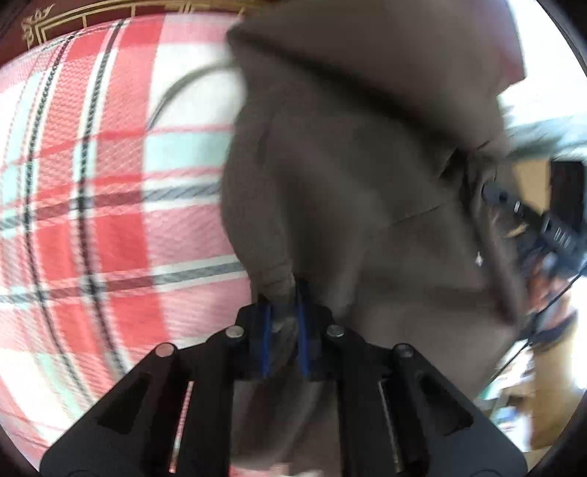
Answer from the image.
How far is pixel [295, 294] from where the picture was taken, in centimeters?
about 11.3 cm
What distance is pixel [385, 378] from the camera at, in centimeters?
about 6.7 cm
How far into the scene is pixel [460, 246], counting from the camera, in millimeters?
about 158 mm
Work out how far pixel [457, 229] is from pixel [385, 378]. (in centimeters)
about 14.8 cm
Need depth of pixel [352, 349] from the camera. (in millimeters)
about 71 mm
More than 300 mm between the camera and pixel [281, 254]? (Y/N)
N
